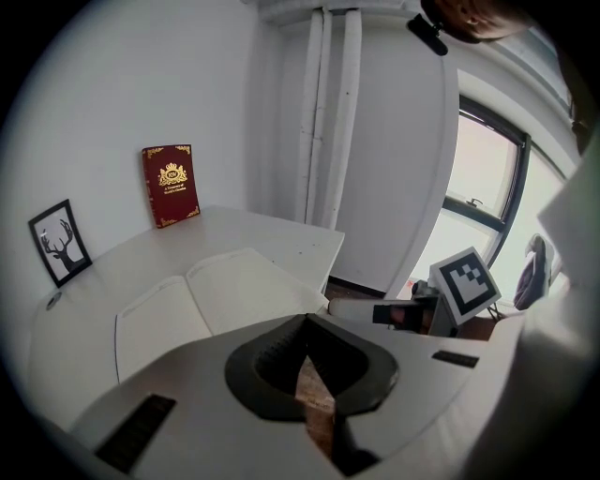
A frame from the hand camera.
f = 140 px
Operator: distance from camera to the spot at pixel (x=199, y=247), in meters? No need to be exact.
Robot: Around 0.30 meters
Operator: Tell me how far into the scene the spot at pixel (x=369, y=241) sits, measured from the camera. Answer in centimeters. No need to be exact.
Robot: Around 90 centimeters
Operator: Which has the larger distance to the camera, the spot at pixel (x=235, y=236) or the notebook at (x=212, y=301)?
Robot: The spot at pixel (x=235, y=236)
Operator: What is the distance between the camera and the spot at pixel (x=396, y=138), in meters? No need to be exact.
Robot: Around 0.58 meters
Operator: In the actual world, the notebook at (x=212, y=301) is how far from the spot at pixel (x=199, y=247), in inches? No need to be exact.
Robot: Around 7 inches
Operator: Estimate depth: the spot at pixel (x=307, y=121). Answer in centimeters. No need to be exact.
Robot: Around 57 centimeters
